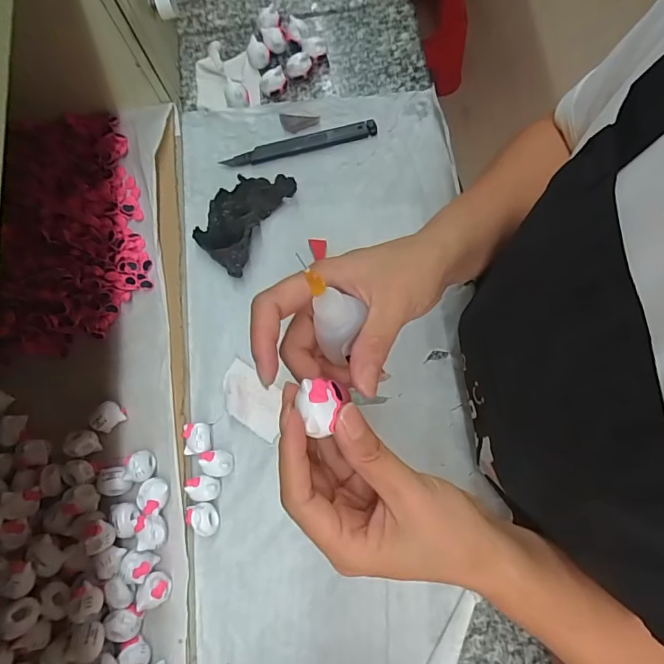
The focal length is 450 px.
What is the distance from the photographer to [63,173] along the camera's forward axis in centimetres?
42.4

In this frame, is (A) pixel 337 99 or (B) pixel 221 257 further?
(A) pixel 337 99

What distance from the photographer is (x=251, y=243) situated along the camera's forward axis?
16.03 inches

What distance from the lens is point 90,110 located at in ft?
1.460

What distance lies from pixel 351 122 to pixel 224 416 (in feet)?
0.988

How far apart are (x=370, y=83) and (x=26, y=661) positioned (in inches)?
21.75

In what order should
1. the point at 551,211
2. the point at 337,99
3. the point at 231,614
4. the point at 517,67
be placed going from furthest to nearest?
the point at 517,67 > the point at 337,99 > the point at 231,614 > the point at 551,211

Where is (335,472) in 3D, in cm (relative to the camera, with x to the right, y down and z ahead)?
(0.2, 7.6, 23.8)

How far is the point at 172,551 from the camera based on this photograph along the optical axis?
33.3 centimetres

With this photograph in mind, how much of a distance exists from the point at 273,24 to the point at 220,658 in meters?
0.583

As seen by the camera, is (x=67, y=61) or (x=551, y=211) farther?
(x=67, y=61)

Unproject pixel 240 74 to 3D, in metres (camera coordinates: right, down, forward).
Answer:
(-0.091, -0.258, 0.466)

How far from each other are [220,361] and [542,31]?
5.379 ft

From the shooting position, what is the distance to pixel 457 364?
37.4 cm

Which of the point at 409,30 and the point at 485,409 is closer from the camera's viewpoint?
the point at 485,409

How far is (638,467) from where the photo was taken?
7.07 inches

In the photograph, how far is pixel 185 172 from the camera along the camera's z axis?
44.5cm

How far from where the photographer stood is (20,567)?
0.295 meters

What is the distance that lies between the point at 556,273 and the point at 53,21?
43.2 cm

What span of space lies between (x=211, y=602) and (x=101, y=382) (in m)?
0.199

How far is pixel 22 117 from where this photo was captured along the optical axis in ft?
1.425

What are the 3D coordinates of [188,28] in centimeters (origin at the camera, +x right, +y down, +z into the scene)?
(-15.4, -32.6, 50.2)

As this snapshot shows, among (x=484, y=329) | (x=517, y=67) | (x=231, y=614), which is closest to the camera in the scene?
(x=484, y=329)
